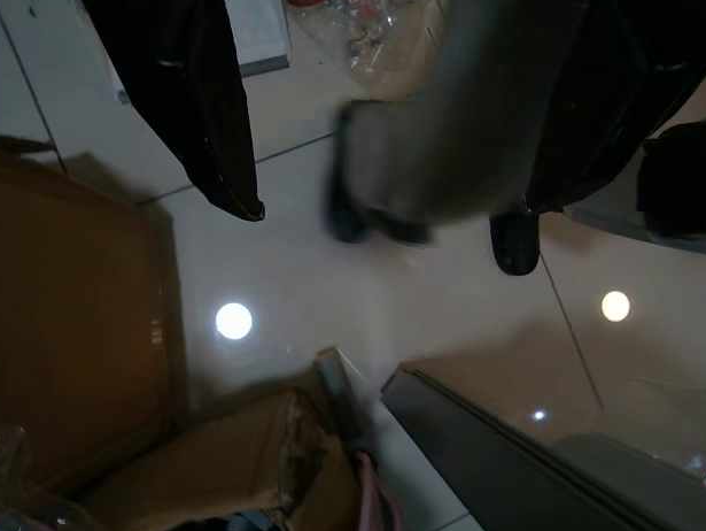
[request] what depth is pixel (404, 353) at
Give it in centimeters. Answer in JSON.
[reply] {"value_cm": 63.7}
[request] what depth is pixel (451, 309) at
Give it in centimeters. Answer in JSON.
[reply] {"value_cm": 64.8}
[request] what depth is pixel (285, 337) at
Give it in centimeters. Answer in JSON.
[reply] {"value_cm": 62.6}
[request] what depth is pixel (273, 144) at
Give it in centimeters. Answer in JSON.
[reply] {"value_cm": 61.6}
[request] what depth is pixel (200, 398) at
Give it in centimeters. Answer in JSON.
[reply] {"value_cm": 61.8}
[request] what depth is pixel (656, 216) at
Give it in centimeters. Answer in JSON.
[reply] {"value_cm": 33.6}
